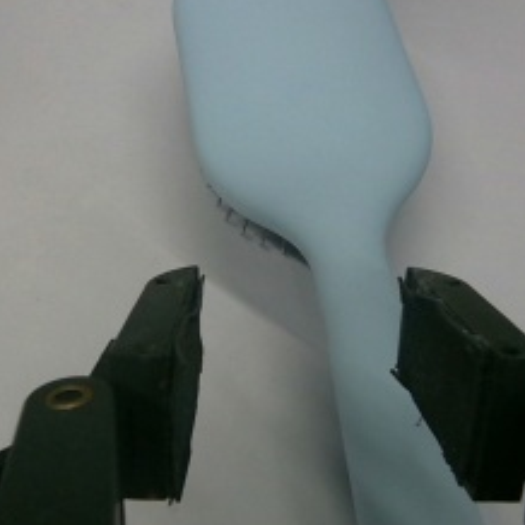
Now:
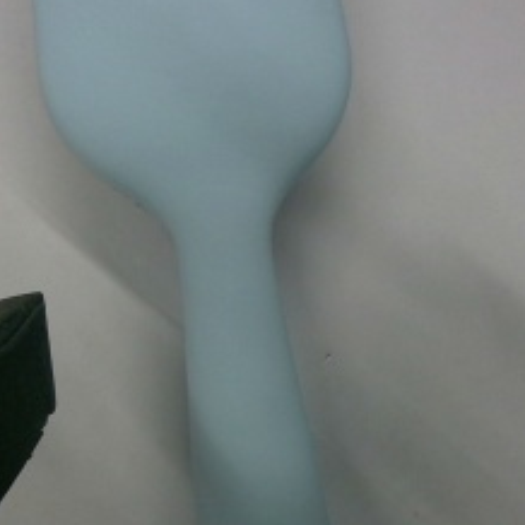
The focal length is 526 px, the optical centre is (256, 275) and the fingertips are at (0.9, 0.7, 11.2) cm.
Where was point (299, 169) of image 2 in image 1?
[399, 197]
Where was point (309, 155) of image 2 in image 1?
[406, 186]
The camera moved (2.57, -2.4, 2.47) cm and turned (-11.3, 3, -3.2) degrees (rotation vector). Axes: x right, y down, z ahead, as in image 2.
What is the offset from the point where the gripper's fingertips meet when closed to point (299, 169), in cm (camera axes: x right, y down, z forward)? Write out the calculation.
In image 1: (399, 197)
Lens distortion: small
With the camera's turn undone = (399, 197) rotated by (11.3, -3, 3.2) degrees = (383, 96)
Parallax in x = 383 − 299 = 84 px
Pixels from centre = 383 − 256 = 127 px
Depth = (focal length × move right − pixels from centre × move ahead) ÷ parallax = (526 × 2.57 − 127 × 2.47) ÷ 84 = (1351.82 − 313.69) ÷ 84 = 1038.13 ÷ 84 = 12.4 cm
Right of the camera = (x − centre x) × depth ÷ focal length = (299 − 256) × 12.4 ÷ 526 = 1.0 cm
Down from the camera = (y − centre y) × depth ÷ focal length = (169 − 275) × 12.4 ÷ 526 = -2.5 cm
Offset = (right, down, depth) − fingertips = (1.0, -2.5, 12.4) − (0.9, 0.7, 11.2) = (0.1, -3.2, 1.2) cm
Would the fingertips close on that exact spot? no
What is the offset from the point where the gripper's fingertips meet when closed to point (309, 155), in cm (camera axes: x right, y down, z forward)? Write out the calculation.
In image 1: (406, 186)
Lens distortion: small
With the camera's turn undone = (406, 186) rotated by (11.3, -3, 3.2) degrees = (392, 85)
Parallax in x = 392 − 309 = 83 px
Pixels from centre = 392 − 256 = 136 px
Depth = (focal length × move right − pixels from centre × move ahead) ÷ parallax = (526 × 2.57 − 136 × 2.47) ÷ 83 = (1351.82 − 335.92) ÷ 83 = 1015.9 ÷ 83 = 12.2 cm
Right of the camera = (x − centre x) × depth ÷ focal length = (309 − 256) × 12.2 ÷ 526 = 1.2 cm
Down from the camera = (y − centre y) × depth ÷ focal length = (155 − 275) × 12.2 ÷ 526 = -2.8 cm
Offset = (right, down, depth) − fingertips = (1.2, -2.8, 12.2) − (0.9, 0.7, 11.2) = (0.3, -3.5, 1.0) cm
Would the fingertips close on that exact spot? no
